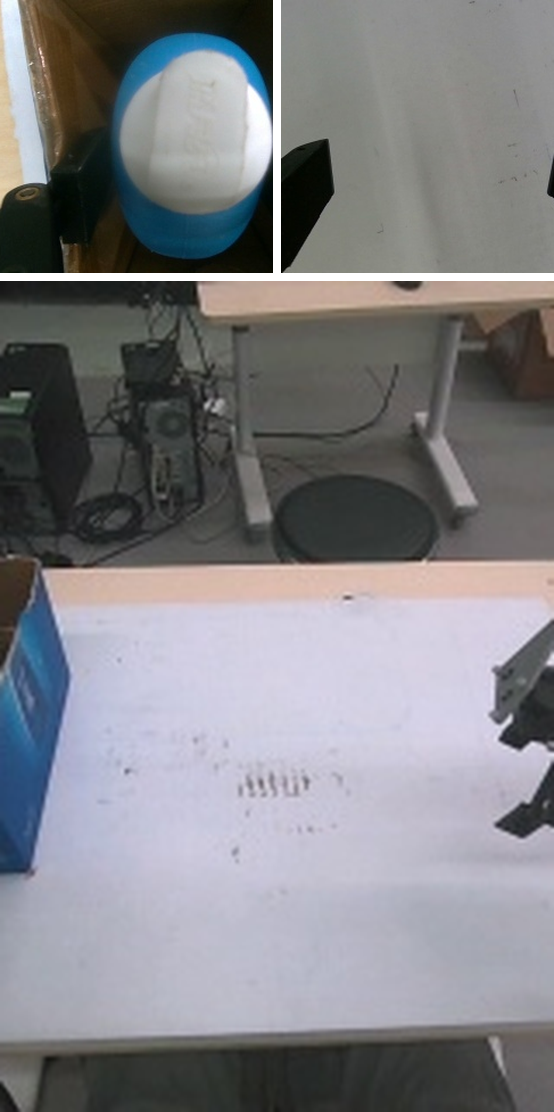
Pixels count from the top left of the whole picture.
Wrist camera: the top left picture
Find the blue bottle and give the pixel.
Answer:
[192,148]

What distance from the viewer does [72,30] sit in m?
0.11

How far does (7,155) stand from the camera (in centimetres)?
29.5

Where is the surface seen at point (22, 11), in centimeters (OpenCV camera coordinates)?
(-3.9, -4.2, 8.7)

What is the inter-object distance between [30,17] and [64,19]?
2.3 centimetres

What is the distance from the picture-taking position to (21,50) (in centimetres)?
27.3

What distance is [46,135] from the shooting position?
0.07m

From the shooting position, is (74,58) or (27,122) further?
(27,122)

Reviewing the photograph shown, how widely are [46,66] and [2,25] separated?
9.37 inches

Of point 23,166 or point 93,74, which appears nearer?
point 93,74

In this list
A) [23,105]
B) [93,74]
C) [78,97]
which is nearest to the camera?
[78,97]

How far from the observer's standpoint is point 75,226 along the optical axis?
0.07 meters

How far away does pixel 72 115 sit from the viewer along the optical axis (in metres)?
0.09

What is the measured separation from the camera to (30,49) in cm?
8.8

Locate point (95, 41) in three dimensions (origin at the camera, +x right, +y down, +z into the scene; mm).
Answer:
(-20, -47, 125)

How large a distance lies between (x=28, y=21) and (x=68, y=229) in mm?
70

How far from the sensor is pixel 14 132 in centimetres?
28.8
